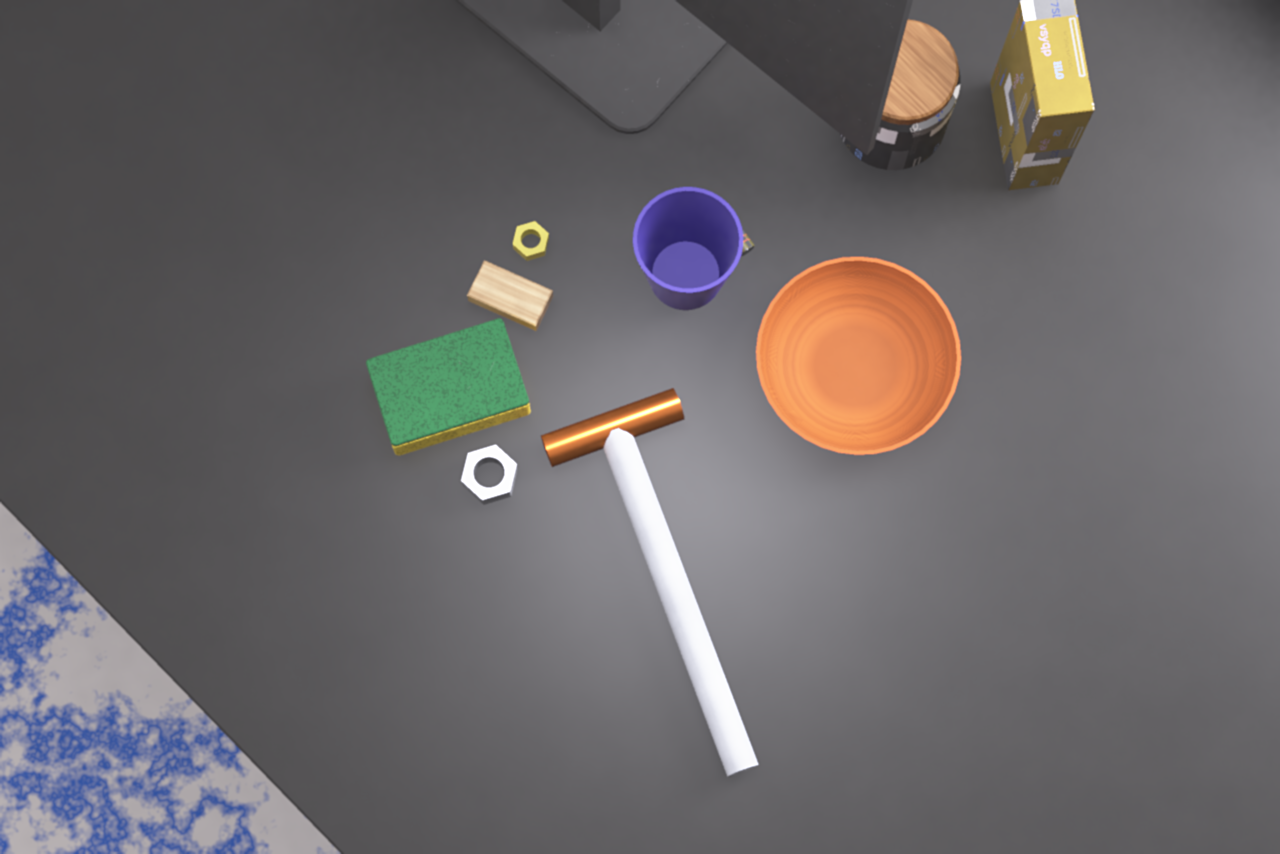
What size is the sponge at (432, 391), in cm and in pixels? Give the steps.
True size ≈ 11.1 cm
Endpoints: (380, 408), (517, 365)
Size in pixels = √((517 - 380)² + (408 - 365)²) = 144 px
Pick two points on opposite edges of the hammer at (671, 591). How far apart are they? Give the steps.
True size ≈ 29.7 cm
Endpoints: (607, 411), (737, 773)
Size in pixels = √((737 - 607)² + (773 - 411)²) = 385 px
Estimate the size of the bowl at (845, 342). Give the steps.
True size ≈ 15.8 cm
Endpoints: (787, 284), (929, 426)
Size in pixels = √((929 - 787)² + (426 - 284)²) = 201 px
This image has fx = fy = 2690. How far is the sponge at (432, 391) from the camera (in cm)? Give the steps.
Depth = focal length · true size / size in pixels = 2690 · 11.1 / 144 = 207.4 cm
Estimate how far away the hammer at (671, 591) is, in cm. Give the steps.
Depth = focal length · true size / size in pixels = 2690 · 29.7 / 385 = 207.5 cm
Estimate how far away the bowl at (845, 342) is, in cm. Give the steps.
Depth = focal length · true size / size in pixels = 2690 · 15.8 / 201 = 211.5 cm
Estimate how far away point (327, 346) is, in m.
2.12
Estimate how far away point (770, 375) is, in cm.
209.6
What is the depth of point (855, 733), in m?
2.05
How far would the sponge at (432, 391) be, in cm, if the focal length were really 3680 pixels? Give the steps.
Depth = focal length · true size / size in pixels = 3680 · 11.1 / 144 = 283.7 cm
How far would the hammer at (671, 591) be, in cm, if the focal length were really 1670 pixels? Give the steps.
Depth = focal length · true size / size in pixels = 1670 · 29.7 / 385 = 128.8 cm
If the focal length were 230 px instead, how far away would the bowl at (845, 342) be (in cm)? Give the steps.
Depth = focal length · true size / size in pixels = 230 · 15.8 / 201 = 18.1 cm
